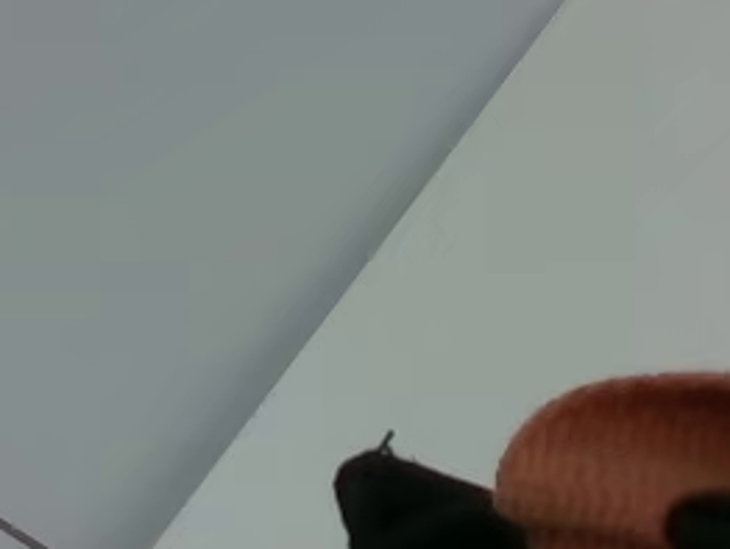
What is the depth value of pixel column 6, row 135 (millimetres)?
Roughly 657 millimetres.

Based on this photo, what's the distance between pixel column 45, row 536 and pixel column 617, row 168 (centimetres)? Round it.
My estimate is 28 centimetres.

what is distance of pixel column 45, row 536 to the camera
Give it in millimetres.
Estimated at 706 millimetres.

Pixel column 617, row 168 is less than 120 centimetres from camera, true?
Yes.

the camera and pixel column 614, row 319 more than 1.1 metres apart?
No.

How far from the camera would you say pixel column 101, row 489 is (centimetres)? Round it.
Estimated at 71 centimetres.

